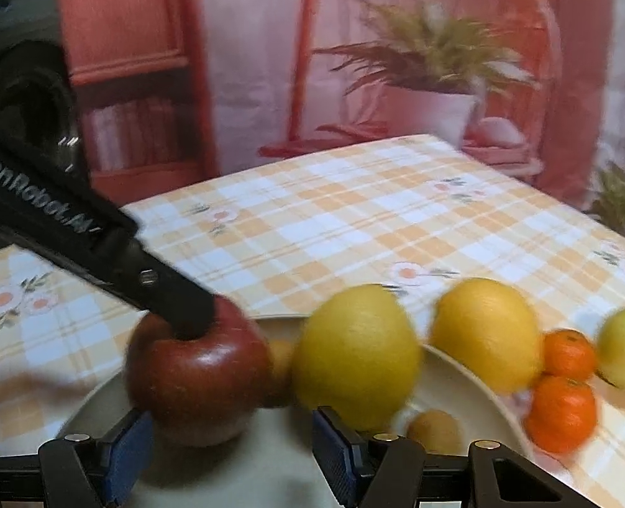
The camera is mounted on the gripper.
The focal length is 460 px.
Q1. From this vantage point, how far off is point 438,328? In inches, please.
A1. approx. 8.8in

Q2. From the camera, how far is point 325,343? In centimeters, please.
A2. approx. 18.2cm

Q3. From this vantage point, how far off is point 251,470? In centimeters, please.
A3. approx. 18.0cm

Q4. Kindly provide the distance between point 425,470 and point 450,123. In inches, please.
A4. approx. 25.7in

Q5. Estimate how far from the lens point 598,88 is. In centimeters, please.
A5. approx. 63.5cm

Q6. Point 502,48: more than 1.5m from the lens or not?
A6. no

